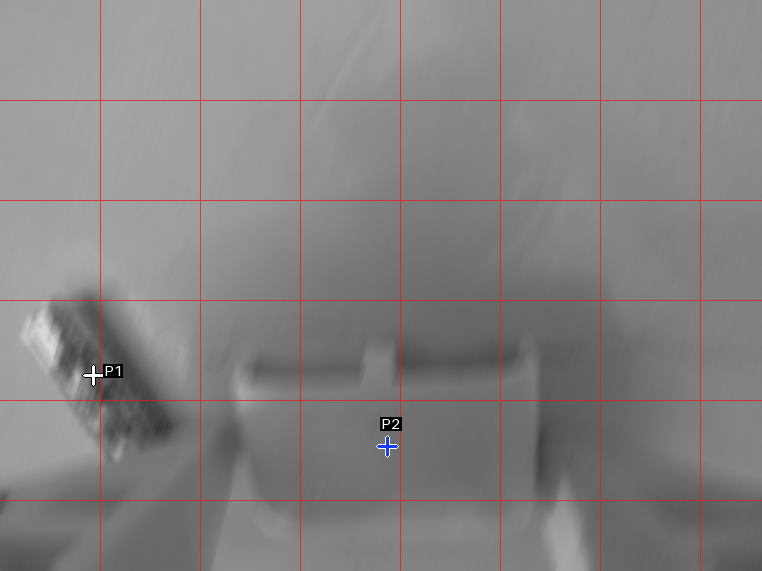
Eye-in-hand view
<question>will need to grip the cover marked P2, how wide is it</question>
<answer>3.2 cm.</answer>
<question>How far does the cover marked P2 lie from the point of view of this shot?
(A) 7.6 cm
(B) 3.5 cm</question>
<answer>A</answer>
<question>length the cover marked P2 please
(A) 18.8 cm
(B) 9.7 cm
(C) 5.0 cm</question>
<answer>C</answer>
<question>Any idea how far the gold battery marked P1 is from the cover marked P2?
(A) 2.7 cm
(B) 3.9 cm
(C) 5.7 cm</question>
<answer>C</answer>
